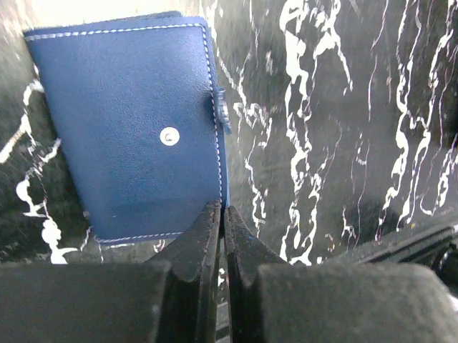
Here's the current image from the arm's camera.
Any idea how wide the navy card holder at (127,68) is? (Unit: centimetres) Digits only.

7.7

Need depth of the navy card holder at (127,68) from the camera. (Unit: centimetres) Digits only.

13.0

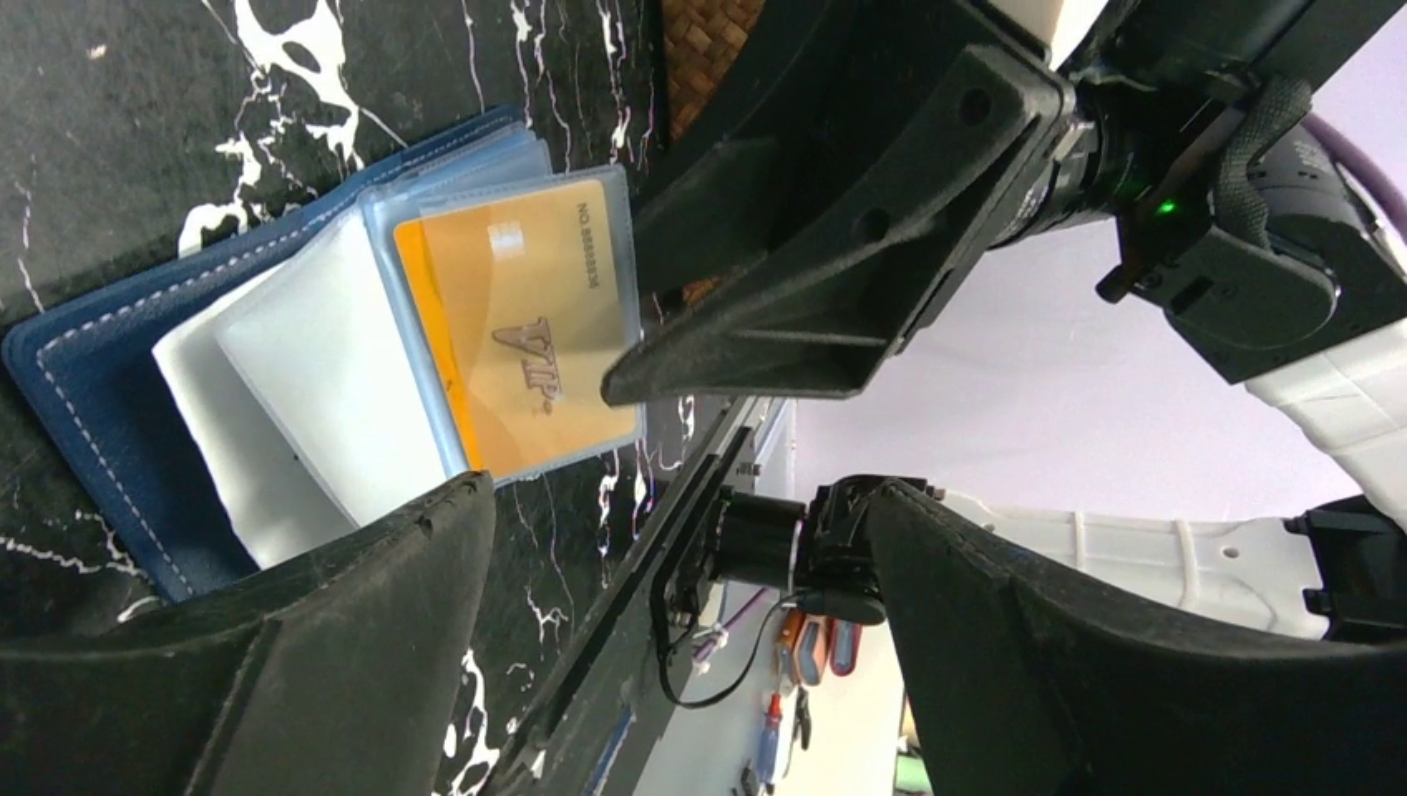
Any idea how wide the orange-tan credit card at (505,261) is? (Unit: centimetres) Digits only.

5.3

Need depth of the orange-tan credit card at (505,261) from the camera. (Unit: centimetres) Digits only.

18.7

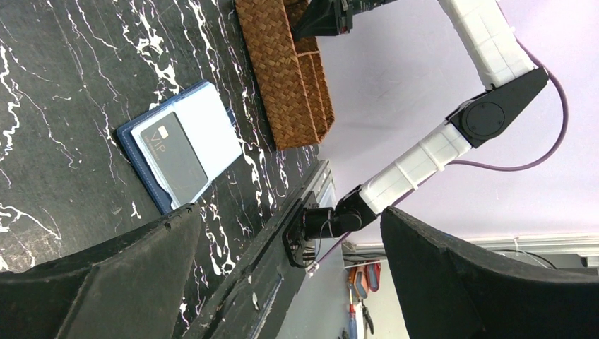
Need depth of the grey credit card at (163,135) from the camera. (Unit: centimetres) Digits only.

29.0

